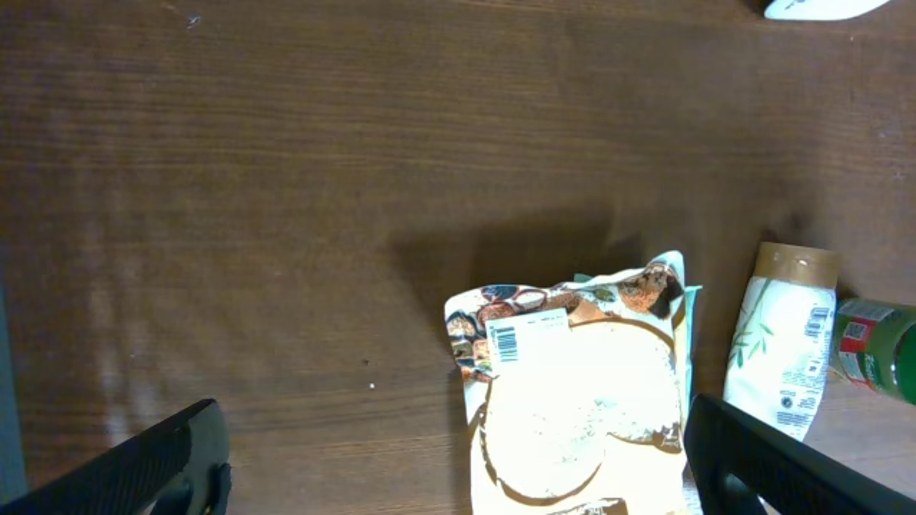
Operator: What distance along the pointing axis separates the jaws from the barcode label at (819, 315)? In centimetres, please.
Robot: 19.1 cm
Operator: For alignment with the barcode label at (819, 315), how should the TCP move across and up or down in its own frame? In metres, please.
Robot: 0.243 m to the right / 0.096 m down
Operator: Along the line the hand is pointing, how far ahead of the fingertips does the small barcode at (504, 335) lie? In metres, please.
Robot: 0.160 m
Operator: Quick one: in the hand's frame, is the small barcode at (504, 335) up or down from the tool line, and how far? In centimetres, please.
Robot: 9.0 cm down
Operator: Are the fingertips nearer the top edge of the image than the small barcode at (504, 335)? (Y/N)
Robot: N
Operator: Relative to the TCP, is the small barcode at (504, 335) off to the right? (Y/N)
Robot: Y
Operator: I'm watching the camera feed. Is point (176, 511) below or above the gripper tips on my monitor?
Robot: below
